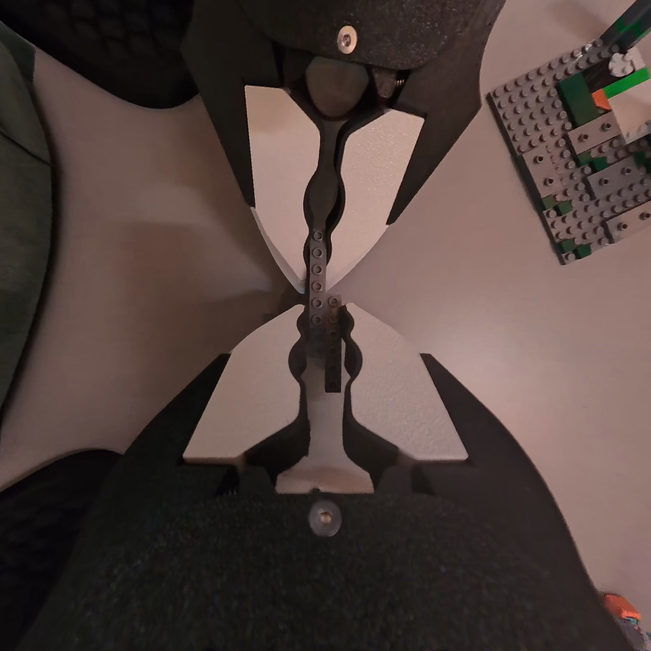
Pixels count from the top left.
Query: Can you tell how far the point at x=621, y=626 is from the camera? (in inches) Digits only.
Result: 7.2
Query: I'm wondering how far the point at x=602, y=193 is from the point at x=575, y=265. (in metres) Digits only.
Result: 0.048
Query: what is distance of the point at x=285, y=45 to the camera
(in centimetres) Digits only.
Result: 8.1
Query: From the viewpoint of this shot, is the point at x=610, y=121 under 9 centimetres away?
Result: no
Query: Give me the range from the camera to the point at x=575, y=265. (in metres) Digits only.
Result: 0.191
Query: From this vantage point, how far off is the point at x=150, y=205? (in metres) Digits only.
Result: 0.193
